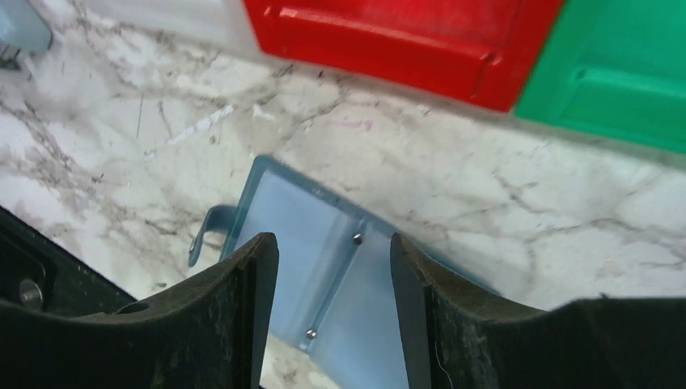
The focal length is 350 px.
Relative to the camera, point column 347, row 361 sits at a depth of 8 inches.
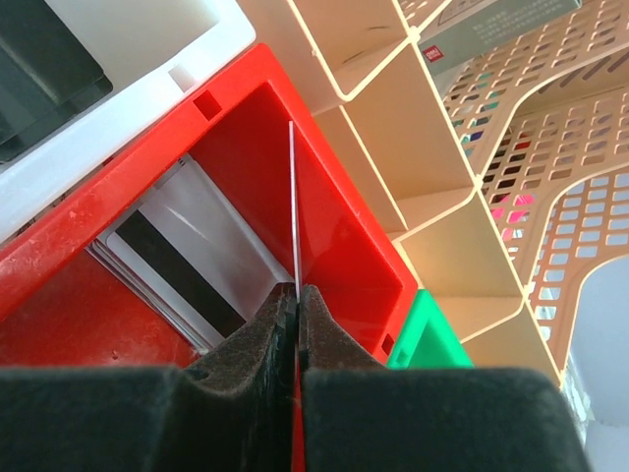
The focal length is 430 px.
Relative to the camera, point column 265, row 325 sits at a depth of 4 inches.
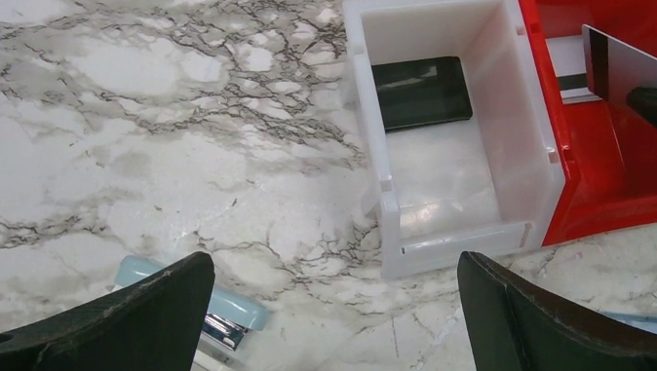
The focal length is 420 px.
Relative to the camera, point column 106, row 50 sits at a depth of 14 inches.
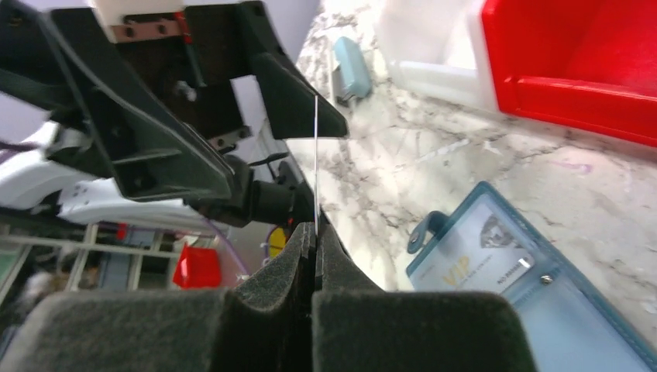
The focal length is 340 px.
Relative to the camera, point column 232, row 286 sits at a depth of 28 inches.
